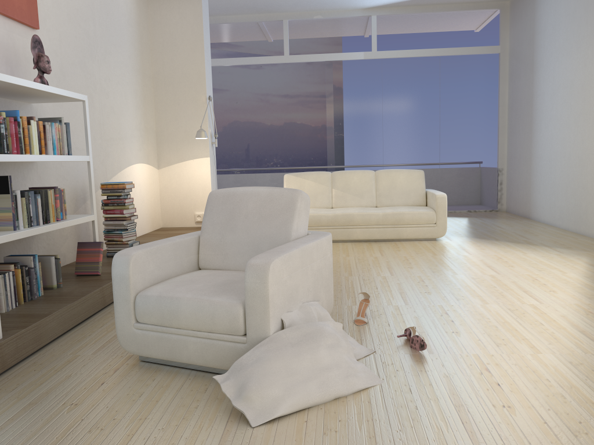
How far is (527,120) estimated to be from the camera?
26.2ft

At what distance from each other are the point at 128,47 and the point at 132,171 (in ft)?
4.70

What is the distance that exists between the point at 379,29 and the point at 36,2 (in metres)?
7.29

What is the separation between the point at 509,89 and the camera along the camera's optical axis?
347 inches

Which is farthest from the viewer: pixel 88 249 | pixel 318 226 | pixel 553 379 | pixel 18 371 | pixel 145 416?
pixel 318 226

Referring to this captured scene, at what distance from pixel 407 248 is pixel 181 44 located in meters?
3.88

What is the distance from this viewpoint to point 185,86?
6.73 metres

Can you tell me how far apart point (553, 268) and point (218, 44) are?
38.8 feet

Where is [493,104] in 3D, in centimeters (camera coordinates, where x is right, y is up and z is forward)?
(342, 207, 896)

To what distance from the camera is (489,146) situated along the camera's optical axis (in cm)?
905

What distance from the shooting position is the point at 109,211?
4.78 metres

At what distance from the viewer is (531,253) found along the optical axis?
522cm

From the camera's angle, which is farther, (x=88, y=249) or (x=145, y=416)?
(x=88, y=249)

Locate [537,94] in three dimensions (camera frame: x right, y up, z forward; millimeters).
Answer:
(3546, 1895, 7586)

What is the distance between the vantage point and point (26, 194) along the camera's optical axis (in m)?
3.29

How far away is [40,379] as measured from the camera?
2.47 m

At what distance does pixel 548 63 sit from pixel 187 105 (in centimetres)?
502

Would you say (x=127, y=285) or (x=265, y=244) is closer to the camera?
(x=127, y=285)

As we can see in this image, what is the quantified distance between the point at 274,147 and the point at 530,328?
12.4 metres

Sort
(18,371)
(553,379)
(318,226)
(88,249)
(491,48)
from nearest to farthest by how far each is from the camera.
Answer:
(553,379)
(18,371)
(88,249)
(318,226)
(491,48)

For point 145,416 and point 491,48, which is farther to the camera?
point 491,48

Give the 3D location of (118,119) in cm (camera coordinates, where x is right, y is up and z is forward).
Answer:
(-196, 114, 564)

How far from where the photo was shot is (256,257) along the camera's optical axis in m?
2.35
